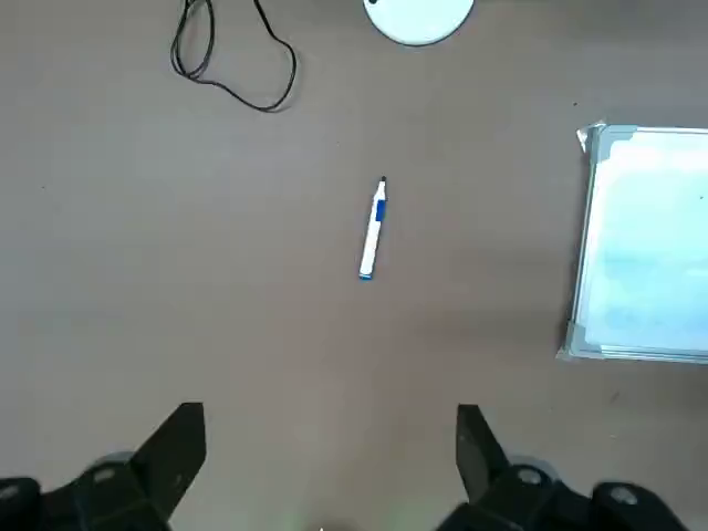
The gripper-frame move from the fingertips to the marker near <379, 198> is 32 mm to the right, 94 mm up and 418 mm forward.
